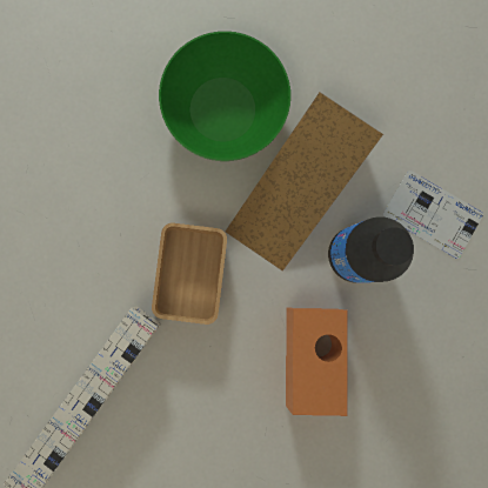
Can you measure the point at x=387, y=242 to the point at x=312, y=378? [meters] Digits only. 0.15
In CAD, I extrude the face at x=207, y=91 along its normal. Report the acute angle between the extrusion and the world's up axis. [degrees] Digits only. 0
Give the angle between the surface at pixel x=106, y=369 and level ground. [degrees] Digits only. 0
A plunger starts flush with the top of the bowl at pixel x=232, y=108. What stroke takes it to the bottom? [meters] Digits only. 0.05
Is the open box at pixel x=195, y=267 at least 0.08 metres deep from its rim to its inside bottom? Nope.
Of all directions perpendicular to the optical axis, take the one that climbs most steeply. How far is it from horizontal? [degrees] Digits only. 6
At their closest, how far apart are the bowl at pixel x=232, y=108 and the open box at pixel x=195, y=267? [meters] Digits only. 0.06
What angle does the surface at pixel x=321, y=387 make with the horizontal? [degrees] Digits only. 0
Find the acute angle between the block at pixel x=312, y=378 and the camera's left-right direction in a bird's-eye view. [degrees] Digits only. 89
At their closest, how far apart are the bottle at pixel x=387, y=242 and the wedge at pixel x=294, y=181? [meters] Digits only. 0.02
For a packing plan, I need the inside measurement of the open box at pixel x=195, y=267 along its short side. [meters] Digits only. 0.06
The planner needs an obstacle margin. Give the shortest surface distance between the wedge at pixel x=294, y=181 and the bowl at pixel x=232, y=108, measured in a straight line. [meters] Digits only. 0.01
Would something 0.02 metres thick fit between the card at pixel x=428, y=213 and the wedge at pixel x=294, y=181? Yep.
